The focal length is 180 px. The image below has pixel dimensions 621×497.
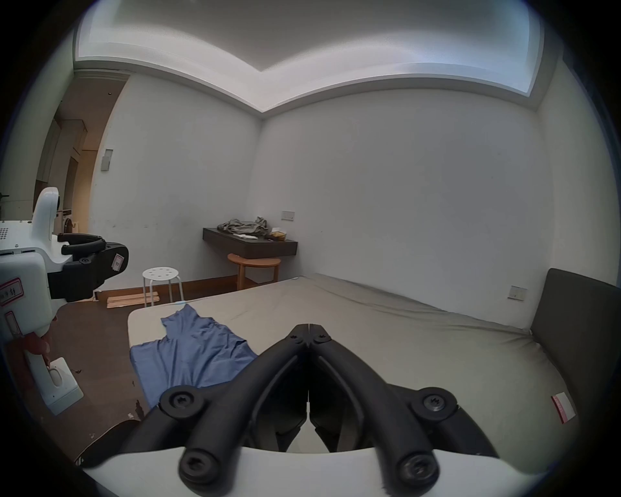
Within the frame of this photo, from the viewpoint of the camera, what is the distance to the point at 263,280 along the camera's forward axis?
1.915 metres

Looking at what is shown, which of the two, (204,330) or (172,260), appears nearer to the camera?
(204,330)

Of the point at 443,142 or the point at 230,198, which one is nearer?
the point at 443,142

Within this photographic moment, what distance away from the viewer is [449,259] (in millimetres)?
1070

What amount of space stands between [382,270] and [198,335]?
128.8 centimetres

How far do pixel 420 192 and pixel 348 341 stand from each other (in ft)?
3.784

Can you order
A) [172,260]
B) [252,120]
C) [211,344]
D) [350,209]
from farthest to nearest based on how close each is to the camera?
[252,120] > [172,260] > [350,209] > [211,344]

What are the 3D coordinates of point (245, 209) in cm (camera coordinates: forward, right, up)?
(229.8, -85.7, 52.0)

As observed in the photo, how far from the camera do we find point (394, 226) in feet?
4.294

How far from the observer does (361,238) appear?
4.812 feet

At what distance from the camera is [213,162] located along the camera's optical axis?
1.794 m

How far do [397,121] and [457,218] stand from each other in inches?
37.02

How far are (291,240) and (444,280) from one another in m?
1.427

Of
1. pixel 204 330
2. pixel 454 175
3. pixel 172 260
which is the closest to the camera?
pixel 204 330

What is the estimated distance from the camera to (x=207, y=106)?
1.482 meters

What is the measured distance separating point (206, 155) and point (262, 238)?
122.9cm

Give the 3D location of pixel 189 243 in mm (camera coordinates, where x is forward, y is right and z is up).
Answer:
(1782, -1364, 56)

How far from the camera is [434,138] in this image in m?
1.054

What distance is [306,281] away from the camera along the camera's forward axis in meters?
1.413

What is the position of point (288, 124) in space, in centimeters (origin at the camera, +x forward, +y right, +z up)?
(186.4, -26.4, 148.2)

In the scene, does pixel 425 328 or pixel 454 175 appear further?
pixel 454 175

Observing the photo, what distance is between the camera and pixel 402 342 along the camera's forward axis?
704 millimetres

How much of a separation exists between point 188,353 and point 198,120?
88.00 inches
